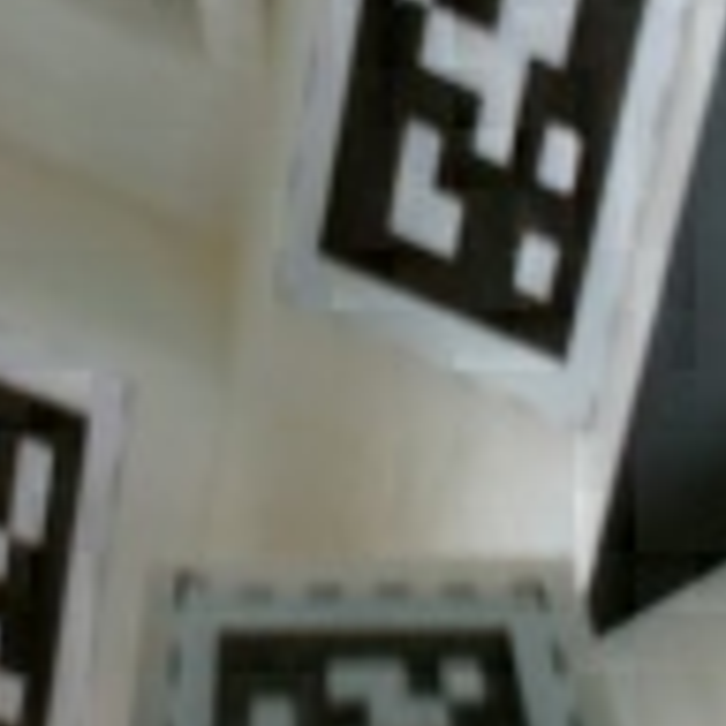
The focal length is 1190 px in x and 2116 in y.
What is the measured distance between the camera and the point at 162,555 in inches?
3.73

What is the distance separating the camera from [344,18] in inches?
3.37

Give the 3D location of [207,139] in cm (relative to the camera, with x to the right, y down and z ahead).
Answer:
(-1.2, -1.0, 9.5)

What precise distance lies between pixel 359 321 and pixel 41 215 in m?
0.026

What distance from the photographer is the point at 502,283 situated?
3.58 inches

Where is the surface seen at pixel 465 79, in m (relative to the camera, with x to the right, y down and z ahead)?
(0.007, -0.012, 0.087)

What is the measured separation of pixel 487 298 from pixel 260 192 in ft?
0.058

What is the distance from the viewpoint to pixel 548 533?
0.096 meters

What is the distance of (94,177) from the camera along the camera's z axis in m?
0.095

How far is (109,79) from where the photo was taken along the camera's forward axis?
9.3 cm

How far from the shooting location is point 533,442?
0.308 ft

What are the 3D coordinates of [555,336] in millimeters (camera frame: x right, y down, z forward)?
(15, -1, 92)

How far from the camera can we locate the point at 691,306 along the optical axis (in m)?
0.201

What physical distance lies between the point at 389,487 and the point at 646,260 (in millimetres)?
22

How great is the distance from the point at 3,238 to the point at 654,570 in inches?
5.86

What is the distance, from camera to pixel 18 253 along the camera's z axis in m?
0.090
